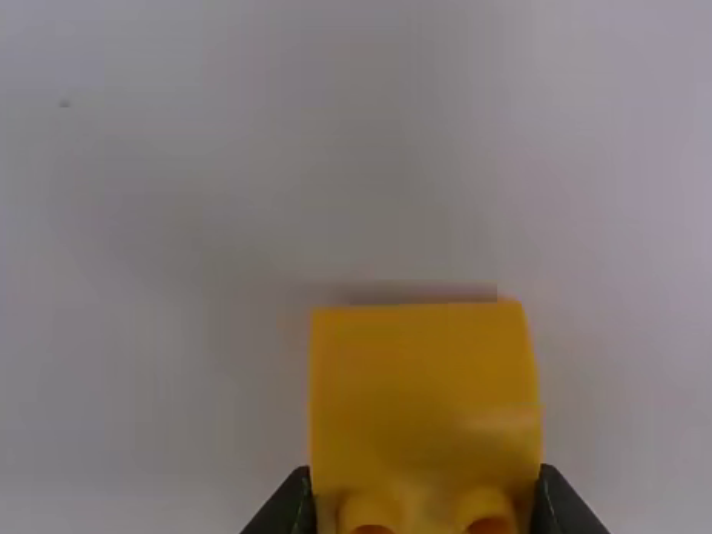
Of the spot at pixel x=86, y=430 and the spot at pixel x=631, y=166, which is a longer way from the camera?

The spot at pixel x=86, y=430

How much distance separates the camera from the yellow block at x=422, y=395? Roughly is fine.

Approx. 0.08 m

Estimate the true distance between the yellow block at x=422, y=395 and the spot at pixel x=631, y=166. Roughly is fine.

Approx. 0.05 m

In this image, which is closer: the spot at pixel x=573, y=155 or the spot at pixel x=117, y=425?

The spot at pixel x=573, y=155

